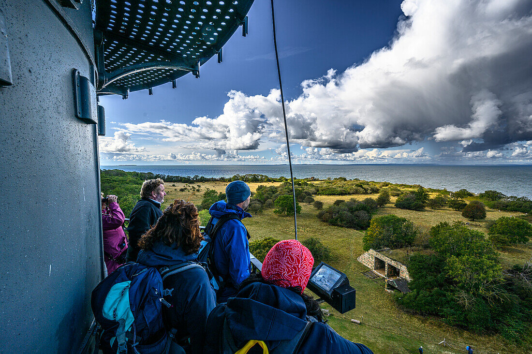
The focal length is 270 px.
Please identify which of the black backpack at <210, 250> and the man with gray hair at <145, 214> is nearest the camera.
black backpack

So how far away from us is the blue backpack at <131, 312> in this picture? In meters, please.
1.21

Work out which of the pink jacket at <113, 236> and the red knit hat at <288, 264> is closer to the camera.
red knit hat

How far is the surface at <172, 221> from me, looking through this camera? In meters, please.
1.39

Depth reading at the surface at <2, 132>? In meters, please.
0.81

What's the depth to the surface at <335, 295>? In meters, please.
1.25

Using depth, how far is the blue backpack at <131, 312> from the pink jacket at <113, 236>? In meters, please.
1.26

From where this photo was taken, how far away is the surface at <237, 188>? In meters, please.
1.85

